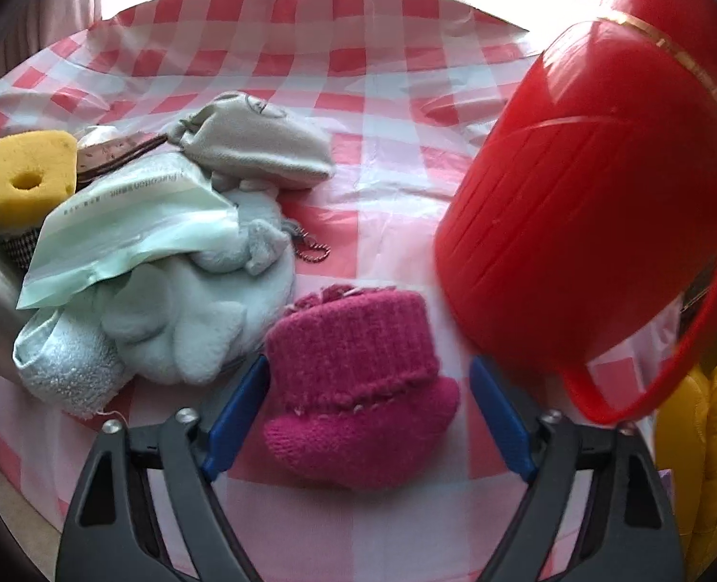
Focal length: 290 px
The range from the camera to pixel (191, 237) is 9.4 cm.
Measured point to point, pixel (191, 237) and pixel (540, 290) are 13.2 cm apart.
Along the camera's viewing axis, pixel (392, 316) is 9.8 cm out.
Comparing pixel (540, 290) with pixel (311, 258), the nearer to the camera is pixel (540, 290).
